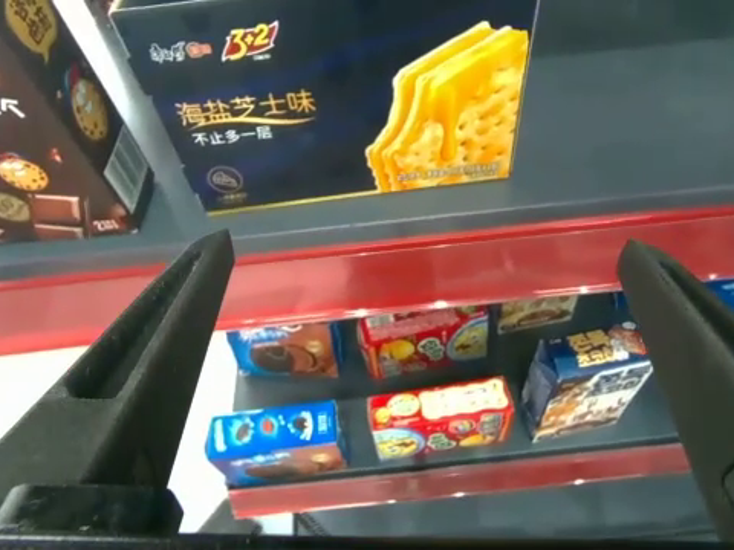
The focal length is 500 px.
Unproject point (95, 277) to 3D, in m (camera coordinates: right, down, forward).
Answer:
(-0.127, 0.001, 0.238)

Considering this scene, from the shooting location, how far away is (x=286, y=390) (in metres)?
0.59

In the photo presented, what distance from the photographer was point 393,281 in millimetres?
242

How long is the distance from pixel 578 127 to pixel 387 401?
1.061ft

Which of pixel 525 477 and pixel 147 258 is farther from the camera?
pixel 525 477

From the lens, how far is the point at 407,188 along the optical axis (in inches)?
9.65

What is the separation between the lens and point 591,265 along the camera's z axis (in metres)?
0.24

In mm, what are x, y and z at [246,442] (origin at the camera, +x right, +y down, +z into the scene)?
(-114, 159, 477)

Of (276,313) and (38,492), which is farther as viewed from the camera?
(276,313)

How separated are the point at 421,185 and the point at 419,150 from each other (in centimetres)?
2.1

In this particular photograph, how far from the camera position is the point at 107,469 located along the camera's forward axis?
0.07m

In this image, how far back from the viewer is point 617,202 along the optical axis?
0.762 ft

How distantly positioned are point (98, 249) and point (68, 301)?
3.0cm

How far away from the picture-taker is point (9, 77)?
0.18m

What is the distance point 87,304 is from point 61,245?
31mm

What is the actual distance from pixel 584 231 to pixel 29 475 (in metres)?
0.23

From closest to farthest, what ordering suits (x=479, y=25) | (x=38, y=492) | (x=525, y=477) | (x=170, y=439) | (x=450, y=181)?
1. (x=38, y=492)
2. (x=170, y=439)
3. (x=479, y=25)
4. (x=450, y=181)
5. (x=525, y=477)

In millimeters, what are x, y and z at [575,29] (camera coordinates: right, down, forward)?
(136, -160, 321)

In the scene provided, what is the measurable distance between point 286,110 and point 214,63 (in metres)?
0.03

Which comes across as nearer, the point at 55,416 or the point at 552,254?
the point at 55,416

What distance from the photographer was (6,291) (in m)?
0.24

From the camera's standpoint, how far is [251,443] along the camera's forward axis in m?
0.48

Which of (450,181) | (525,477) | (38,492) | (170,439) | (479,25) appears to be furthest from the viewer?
(525,477)
